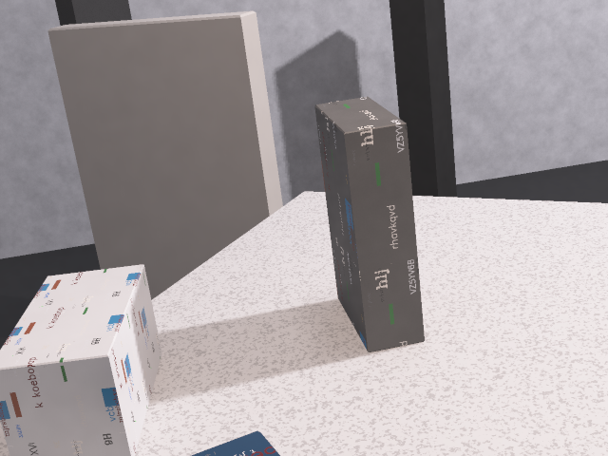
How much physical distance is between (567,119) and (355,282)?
2.804m

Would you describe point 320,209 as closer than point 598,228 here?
No

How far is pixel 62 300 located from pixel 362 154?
0.217 meters

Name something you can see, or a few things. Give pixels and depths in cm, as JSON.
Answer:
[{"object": "box", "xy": [371, 220], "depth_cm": 56.5}]

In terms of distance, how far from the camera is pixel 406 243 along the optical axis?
574 millimetres

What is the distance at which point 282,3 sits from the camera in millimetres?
2916

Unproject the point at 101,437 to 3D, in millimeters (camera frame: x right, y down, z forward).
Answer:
(-117, 121, 499)

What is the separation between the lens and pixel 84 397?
0.489 metres

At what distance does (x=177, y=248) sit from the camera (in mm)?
1810

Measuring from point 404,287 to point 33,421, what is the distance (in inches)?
9.88

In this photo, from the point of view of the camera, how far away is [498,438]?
0.485m

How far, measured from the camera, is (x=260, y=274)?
29.63 inches

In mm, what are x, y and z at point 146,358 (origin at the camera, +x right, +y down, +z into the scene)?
(-106, 88, 578)

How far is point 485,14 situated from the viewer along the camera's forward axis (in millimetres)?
3027

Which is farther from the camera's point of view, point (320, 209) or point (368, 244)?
point (320, 209)

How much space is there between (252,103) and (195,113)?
0.133m

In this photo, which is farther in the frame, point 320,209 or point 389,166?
point 320,209

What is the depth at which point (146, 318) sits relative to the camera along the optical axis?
59.4cm
